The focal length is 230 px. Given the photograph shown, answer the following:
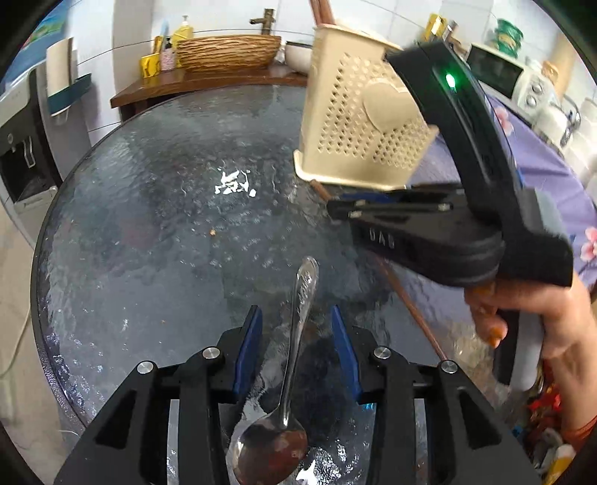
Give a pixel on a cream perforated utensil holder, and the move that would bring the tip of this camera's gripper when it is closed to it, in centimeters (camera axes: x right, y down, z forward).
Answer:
(358, 123), offset (5.4, -14.7, 4.4)

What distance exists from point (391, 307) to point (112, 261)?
0.727ft

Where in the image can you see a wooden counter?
(209, 86)

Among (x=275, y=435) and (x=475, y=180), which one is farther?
(x=275, y=435)

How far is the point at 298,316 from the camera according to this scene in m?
0.143

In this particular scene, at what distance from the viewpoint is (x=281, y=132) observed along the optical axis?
0.296 metres

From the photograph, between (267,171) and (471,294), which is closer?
(471,294)

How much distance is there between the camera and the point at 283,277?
15.9 centimetres

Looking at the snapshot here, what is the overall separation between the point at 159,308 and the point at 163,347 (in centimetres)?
2.7

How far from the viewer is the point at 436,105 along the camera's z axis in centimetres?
6.1

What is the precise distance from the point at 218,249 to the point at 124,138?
0.966ft

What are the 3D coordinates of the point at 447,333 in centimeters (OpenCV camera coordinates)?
(12.1, 6.7, 14.8)

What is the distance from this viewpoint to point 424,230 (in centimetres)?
8.6

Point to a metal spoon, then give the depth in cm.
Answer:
(295,358), 12.4 cm

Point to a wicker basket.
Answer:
[228,52]

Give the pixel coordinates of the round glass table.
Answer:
[157, 209]

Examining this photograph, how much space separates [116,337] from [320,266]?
6.18 inches

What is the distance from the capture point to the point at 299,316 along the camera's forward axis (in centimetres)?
14.3

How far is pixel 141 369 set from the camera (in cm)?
6.3

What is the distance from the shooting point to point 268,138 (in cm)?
27.9

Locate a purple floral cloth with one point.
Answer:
[552,175]

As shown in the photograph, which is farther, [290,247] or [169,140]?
[169,140]

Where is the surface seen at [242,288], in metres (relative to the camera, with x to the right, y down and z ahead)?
(-0.037, 0.025, 0.148)
